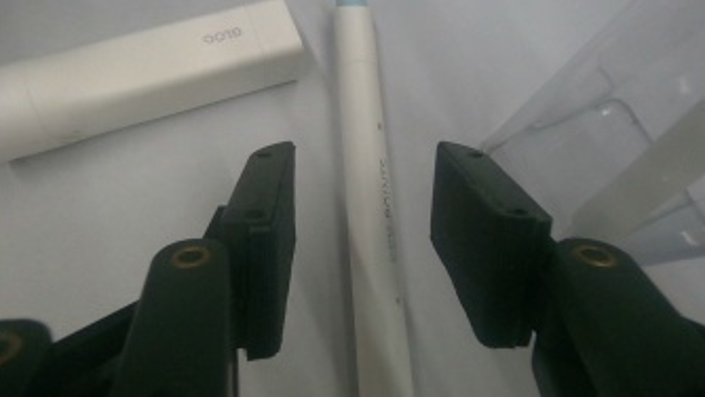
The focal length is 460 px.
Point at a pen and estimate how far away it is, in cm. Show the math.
Pixel: (372, 214)
Edges: (344, 199), (392, 194)
Apparent size = sqrt((392 - 344)^2 + (199 - 194)^2) = 48 px
True size: about 1.3 cm
Distance = focal length * true size / apparent size = 460 * 1.3 / 48 = 12.5 cm
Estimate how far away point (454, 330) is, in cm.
12.3
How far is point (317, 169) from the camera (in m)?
0.14
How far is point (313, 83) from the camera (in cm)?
14.6
